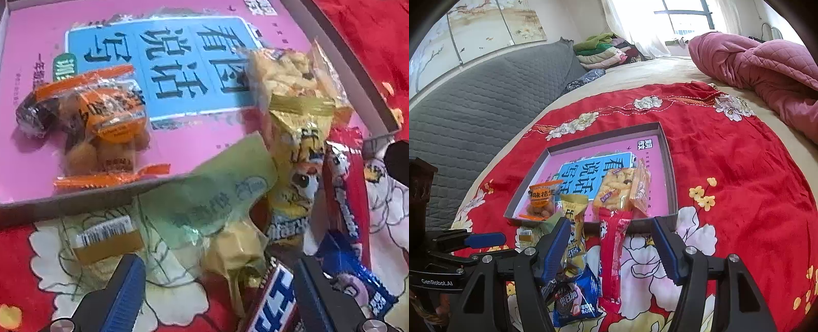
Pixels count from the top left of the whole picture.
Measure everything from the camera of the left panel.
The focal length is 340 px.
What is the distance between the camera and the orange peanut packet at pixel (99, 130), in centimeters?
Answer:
17.1 cm
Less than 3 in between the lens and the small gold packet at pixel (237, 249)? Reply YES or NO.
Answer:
NO
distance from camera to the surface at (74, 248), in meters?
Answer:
0.160 m
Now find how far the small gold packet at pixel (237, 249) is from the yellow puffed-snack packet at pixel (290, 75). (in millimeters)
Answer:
135 mm
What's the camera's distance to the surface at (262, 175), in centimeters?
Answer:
18.0 cm
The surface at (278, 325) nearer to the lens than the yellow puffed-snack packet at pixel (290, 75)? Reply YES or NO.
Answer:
YES
